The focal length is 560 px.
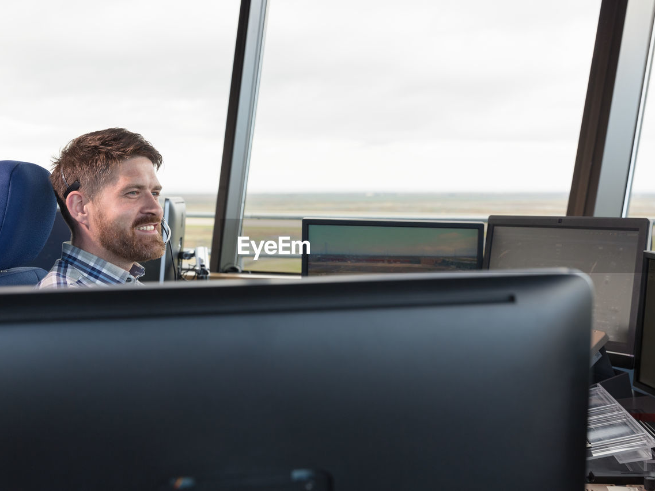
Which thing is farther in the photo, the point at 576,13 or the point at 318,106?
the point at 318,106

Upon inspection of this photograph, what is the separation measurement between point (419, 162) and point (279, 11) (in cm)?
158

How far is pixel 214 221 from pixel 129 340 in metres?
3.04

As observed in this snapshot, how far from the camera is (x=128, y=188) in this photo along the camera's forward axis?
173 cm

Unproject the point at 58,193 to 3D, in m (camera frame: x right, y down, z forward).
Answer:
(-0.81, -0.16, 1.70)

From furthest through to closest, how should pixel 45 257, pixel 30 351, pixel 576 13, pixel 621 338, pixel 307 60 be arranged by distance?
1. pixel 307 60
2. pixel 576 13
3. pixel 45 257
4. pixel 621 338
5. pixel 30 351

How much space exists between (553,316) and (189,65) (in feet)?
12.7

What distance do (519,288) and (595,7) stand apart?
2881 mm

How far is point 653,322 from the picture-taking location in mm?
1340

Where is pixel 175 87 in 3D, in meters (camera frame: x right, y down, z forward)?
(-1.11, -1.17, 4.14)

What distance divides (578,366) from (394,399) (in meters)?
0.17

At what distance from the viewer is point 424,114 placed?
13.8 feet

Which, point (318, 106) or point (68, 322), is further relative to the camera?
point (318, 106)

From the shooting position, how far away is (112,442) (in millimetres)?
470

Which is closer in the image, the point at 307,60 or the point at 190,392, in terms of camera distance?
the point at 190,392

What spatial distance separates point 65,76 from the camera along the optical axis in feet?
14.9

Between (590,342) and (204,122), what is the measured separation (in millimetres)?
3544

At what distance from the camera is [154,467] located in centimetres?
47

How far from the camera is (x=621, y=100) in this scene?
276 centimetres

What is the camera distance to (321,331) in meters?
0.48

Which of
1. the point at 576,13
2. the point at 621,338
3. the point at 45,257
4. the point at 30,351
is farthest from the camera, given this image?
the point at 576,13

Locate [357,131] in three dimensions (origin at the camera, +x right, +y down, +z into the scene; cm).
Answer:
(22, -85, 419)

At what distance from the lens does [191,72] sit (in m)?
3.97
